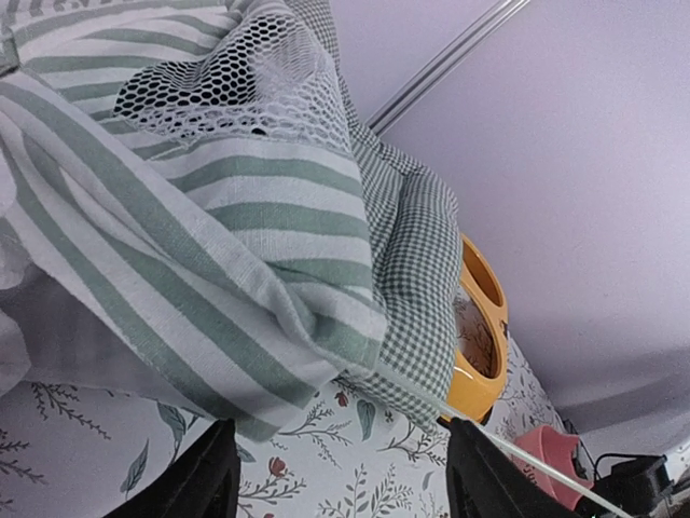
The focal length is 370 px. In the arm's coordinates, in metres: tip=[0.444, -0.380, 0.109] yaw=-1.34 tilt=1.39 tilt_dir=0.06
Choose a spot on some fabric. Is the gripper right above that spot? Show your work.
Fabric: at (217, 248)
Going straight down, the gripper lands at: (197, 486)
Gap right in the image ≈ -0.052 m, after correcting for the viewing angle (in raw pixels, the point is right of the landing spot)
Gap up in the image ≈ 0.034 m
Image right, in the arm's axes = (cos(yaw), sin(yaw)) = (cos(-1.34), sin(-1.34)) = (0.229, -0.973)
Image up, in the arm's axes = (-sin(yaw), cos(yaw)) = (0.973, 0.229)
Move = gap right · image right + gap up · image up = -0.052 · (0.229, -0.973) + 0.034 · (0.973, 0.229) = (0.021, 0.058) m
Goal = tip + move = (0.444, -0.380) + (0.021, 0.058) = (0.465, -0.322) m
Distance to move = √(0.021² + 0.058²) = 0.062 m
Lined up (within 0.02 m)? 0.062 ≥ 0.02, so no
